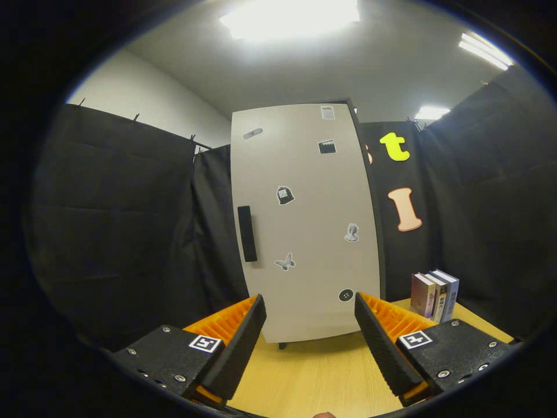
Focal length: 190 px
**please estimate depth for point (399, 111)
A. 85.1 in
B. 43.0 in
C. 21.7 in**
A. 85.1 in

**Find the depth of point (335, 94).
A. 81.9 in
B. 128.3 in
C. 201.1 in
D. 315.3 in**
A. 81.9 in

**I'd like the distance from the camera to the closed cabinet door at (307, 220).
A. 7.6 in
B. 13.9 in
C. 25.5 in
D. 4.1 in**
B. 13.9 in

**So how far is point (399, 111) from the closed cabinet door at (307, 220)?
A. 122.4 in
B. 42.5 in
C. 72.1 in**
A. 122.4 in

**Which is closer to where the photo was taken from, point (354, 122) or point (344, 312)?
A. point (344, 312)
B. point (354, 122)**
A. point (344, 312)

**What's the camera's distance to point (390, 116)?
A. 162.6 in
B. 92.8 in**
B. 92.8 in

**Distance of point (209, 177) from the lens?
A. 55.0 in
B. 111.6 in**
A. 55.0 in

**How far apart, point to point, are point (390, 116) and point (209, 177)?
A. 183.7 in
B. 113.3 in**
B. 113.3 in

